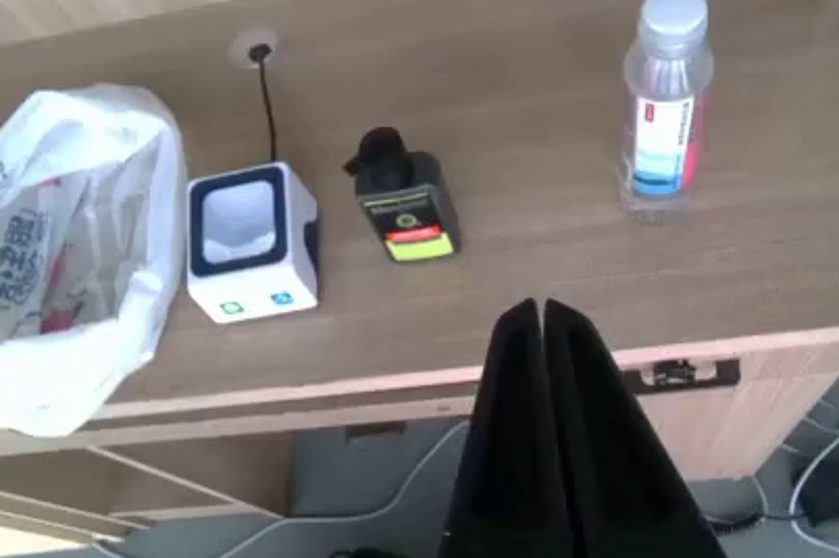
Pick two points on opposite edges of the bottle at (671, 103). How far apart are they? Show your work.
Real size ≈ 4.7 cm
Edge pixels: (628, 103), (703, 104)
Size in the image = √((703 - 628)² + (104 - 103)²) = 75 px
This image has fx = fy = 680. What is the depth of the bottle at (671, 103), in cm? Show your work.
Distance from the camera = focal length × real size / size in the image = 680 × 4.7 / 75 = 42.6 cm
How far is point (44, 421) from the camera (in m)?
0.559
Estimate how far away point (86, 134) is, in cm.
65.2
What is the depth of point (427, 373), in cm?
54.5
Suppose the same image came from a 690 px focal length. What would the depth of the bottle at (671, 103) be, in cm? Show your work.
Distance from the camera = focal length × real size / size in the image = 690 × 4.7 / 75 = 43.2 cm
